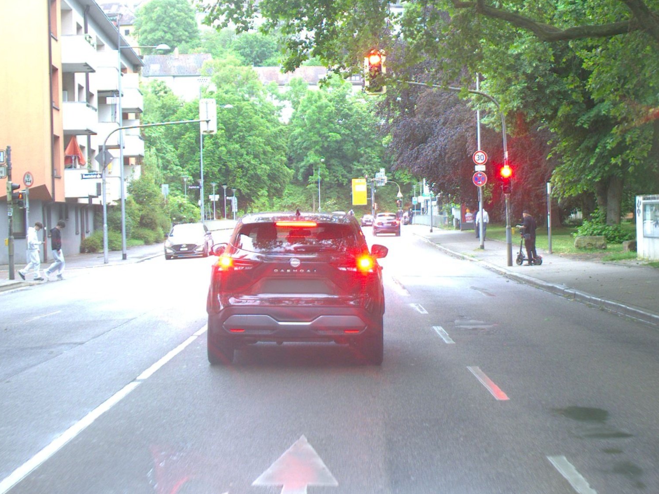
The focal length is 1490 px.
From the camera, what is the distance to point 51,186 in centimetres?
5690

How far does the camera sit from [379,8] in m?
36.2

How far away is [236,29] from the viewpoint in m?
32.5

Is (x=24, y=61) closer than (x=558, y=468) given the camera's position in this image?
No

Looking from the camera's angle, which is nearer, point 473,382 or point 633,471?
point 633,471

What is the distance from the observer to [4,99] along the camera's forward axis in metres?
56.4

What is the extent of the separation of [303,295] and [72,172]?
47.6 m

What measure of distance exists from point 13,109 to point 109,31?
1942 cm

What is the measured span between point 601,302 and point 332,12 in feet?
35.1

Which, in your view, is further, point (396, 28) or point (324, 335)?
point (396, 28)

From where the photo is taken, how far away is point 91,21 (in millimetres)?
67142

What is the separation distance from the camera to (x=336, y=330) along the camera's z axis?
47.7ft

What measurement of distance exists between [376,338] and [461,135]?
62.7 m

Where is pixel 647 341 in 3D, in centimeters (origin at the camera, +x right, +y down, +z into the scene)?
(407, 120, 1898)

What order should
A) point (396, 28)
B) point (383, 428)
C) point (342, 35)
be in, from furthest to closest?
point (396, 28)
point (342, 35)
point (383, 428)

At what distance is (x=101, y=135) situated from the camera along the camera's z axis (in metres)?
70.4

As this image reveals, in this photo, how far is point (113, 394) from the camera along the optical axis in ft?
42.6

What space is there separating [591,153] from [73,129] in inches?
826

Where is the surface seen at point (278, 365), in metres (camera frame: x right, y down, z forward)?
(-0.53, 1.22, 15.46)

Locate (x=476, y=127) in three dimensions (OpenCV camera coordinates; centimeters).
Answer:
(757, -612, 7653)

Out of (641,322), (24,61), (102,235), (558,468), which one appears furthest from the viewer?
(102,235)

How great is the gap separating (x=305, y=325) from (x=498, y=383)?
6.45 ft

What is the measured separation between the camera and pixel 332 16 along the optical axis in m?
34.3
